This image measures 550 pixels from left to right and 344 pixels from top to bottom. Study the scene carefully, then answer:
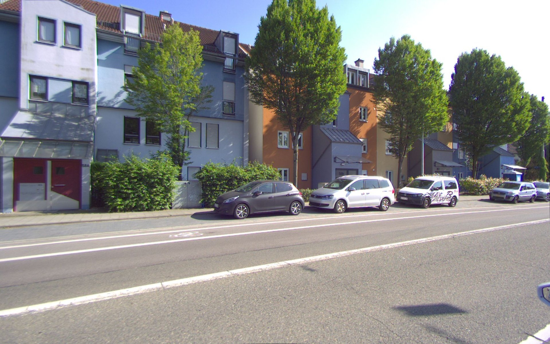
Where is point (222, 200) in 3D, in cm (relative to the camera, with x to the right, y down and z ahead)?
(-217, 100, 1112)

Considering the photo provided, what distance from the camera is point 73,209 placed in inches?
483

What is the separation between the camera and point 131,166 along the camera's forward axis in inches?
476

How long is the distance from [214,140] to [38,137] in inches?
347

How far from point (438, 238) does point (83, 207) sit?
45.2 feet

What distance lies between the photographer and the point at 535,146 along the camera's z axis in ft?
110

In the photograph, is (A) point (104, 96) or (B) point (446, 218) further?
(A) point (104, 96)

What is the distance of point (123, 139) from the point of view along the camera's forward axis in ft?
52.7

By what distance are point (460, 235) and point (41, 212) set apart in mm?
14515

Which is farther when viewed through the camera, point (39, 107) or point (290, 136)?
point (290, 136)

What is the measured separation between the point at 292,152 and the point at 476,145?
21.4 m

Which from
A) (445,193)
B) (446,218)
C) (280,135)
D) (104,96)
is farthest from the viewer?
(280,135)

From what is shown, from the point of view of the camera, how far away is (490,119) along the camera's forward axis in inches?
1117

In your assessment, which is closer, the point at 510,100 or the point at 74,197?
the point at 74,197

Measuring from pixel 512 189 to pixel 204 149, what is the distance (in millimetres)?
22459

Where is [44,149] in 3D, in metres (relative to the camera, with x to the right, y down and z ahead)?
(-9.68, -0.98, 11.73)

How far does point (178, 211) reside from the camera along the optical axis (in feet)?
39.2

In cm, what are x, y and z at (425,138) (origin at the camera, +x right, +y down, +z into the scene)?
(1422, -325, 2698)

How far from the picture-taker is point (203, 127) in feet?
58.7

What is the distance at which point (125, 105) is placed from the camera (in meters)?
15.7

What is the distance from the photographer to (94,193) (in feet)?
44.0

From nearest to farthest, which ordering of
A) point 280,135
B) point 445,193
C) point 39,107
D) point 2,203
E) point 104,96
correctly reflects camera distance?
point 2,203
point 39,107
point 104,96
point 445,193
point 280,135

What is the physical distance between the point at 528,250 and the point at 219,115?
16052 mm
